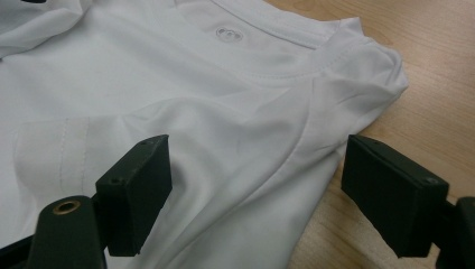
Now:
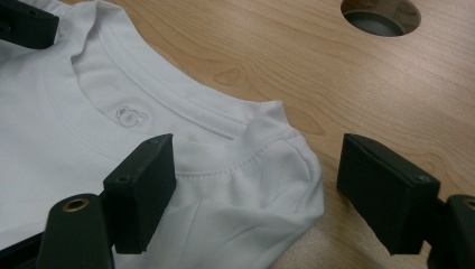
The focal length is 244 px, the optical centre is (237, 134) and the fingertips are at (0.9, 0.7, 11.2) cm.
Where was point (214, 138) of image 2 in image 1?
[301, 49]
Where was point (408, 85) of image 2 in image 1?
[462, 8]
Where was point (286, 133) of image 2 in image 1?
[364, 40]
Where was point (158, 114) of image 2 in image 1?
[251, 33]
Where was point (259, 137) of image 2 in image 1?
[342, 43]
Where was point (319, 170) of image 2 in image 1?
[399, 58]
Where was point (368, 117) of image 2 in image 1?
[429, 32]
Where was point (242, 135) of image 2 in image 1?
[326, 44]
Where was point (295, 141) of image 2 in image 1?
[373, 44]
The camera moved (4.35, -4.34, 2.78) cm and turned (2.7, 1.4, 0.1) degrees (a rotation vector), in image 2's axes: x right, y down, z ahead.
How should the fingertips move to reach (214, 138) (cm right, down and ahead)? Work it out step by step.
Match in image 1: (301, 49)
Lens distortion: small
With the camera's turn undone = (301, 49) rotated by (-2.7, -1.4, -0.1) degrees = (294, 62)
Disparity in x = 294 - 214 = 80 px
Pixels from centre = 294 - 237 = 57 px
Depth = (focal length * move right - pixels from centre * move ahead) / disparity = (244 * 4.35 - 57 * 2.78) / 80 = (1061.4 - 158.46) / 80 = 902.94 / 80 = 11.3 cm
Right of the camera = (x - centre x) * depth / focal length = (214 - 237) * 11.3 / 244 = -1.1 cm
Down from the camera = (y - centre y) * depth / focal length = (138 - 134) * 11.3 / 244 = 0.2 cm
From the fingertips = (right, down, depth) - fingertips = (-1.1, 0.2, 11.3) - (0.9, 0.7, 11.2) = (-2.0, -0.5, 0.1) cm
Between the fingers? yes
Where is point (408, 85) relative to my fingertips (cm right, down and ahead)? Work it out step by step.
Match in image 1: (462, 8)
Lens distortion: small
With the camera's turn undone = (462, 8) rotated by (-2.7, -1.4, -0.1) degrees = (446, 24)
Disparity in y = 24 - 85 = -61 px
Pixels from centre = 24 - 134 = -110 px
Depth = (focal length * move down - pixels from centre * move ahead) / disparity = (244 * (-4.34) - (-110) * 2.78) / (-61) = (-1058.96 - (-305.8)) / (-61) = -753.16 / (-61) = 12.3 cm
Right of the camera = (x - centre x) * depth / focal length = (408 - 237) * 12.3 / 244 = 8.6 cm
Down from the camera = (y - centre y) * depth / focal length = (85 - 134) * 12.3 / 244 = -2.5 cm
From the fingertips = (right, down, depth) - fingertips = (8.6, -2.5, 12.3) - (0.9, 0.7, 11.2) = (7.7, -3.2, 1.1) cm
Between the fingers? no
